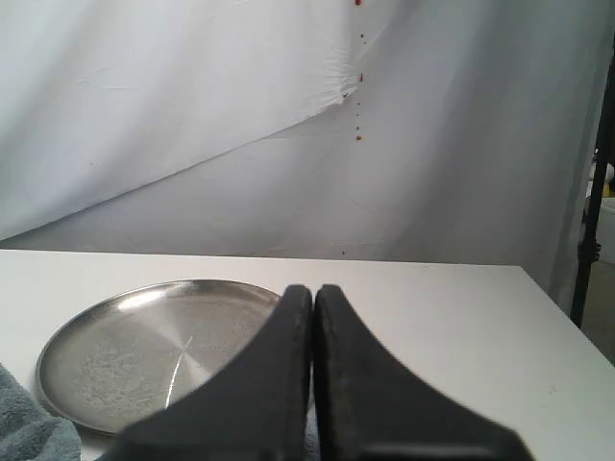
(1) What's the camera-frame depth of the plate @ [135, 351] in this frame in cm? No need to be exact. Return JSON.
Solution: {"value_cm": 49}
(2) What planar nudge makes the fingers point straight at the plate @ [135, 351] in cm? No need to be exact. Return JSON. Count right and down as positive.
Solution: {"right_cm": -17, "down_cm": 23}
